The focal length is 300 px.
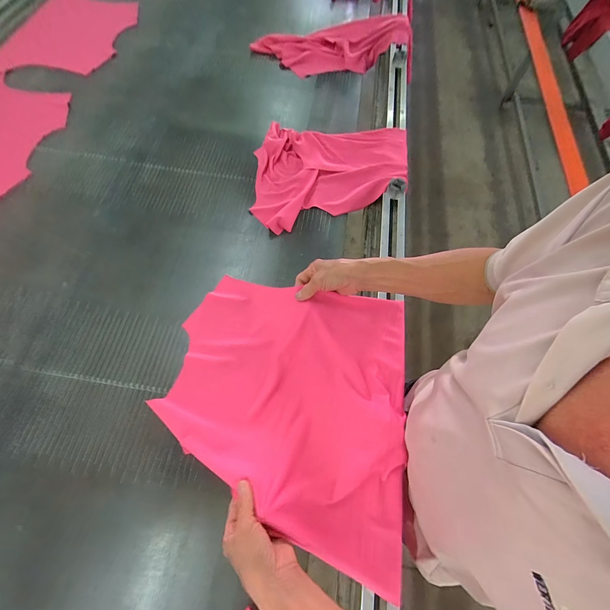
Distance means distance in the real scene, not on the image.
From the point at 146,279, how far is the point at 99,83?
25.89 inches

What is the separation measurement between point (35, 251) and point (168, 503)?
565 mm

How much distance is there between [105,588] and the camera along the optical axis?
404 mm

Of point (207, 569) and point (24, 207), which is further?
point (24, 207)

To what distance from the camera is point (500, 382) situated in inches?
9.29

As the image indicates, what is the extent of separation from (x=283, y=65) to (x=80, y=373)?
0.945 meters

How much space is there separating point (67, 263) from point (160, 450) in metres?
0.424

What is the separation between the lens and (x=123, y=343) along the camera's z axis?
0.551m

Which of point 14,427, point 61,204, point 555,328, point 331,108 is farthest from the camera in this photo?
point 331,108

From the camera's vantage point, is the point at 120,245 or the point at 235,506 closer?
the point at 235,506

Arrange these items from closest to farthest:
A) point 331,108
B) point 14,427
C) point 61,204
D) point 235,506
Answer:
point 235,506 → point 14,427 → point 61,204 → point 331,108

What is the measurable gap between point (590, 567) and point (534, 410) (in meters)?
0.080

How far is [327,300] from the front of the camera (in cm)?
53.6

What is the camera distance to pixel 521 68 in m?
1.845

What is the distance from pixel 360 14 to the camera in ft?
3.192

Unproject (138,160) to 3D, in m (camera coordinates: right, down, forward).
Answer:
(-0.406, -0.352, 0.728)

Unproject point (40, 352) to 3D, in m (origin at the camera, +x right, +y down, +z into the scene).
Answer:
(-0.473, 0.085, 0.534)

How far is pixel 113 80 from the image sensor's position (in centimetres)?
82.5

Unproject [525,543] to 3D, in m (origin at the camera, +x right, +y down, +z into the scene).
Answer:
(0.137, 0.149, 0.186)

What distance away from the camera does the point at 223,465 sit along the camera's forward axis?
1.442ft

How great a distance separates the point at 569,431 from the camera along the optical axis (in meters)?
0.180

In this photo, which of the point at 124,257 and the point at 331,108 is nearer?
the point at 124,257

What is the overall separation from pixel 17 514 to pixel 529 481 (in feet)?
2.112
